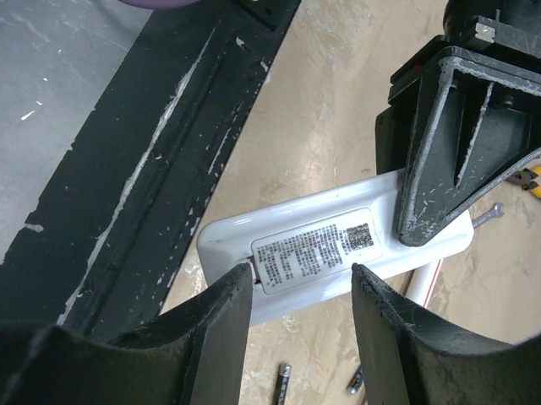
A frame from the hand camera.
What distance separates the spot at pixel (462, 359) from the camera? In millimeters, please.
41 millimeters
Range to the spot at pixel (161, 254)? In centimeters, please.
30.1 centimeters
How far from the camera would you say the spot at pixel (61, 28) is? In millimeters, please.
288 millimeters
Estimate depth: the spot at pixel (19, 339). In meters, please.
0.034 meters
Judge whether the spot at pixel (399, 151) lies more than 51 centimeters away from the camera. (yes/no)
no
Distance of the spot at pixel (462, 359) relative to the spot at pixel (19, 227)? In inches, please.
11.6 inches
